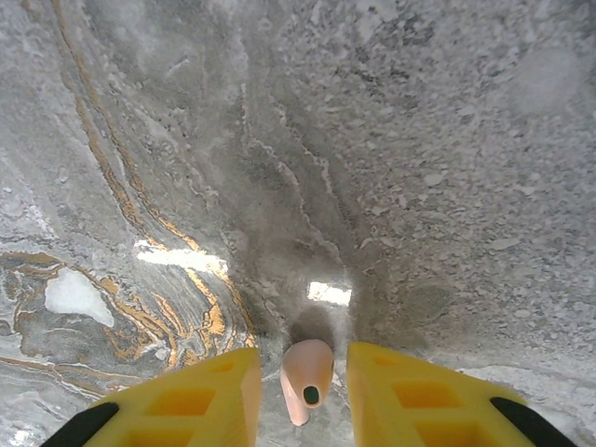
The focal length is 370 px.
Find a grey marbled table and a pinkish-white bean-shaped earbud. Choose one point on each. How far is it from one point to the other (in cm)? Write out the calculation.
Grey marbled table: pixel (419, 140), depth ≈ 7.6 cm
Pinkish-white bean-shaped earbud: pixel (306, 377), depth ≈ 9.2 cm
Difference in the image plane ≈ 6.1 cm
Depth difference = 9.2 − 7.6 = 1.6 cm
Distance = √(difference in the image plane² + depth difference²) = √(6.1² + 1.6²) = 6.3 cm
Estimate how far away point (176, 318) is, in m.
0.10
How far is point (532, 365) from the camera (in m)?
0.10
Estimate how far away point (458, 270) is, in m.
0.09
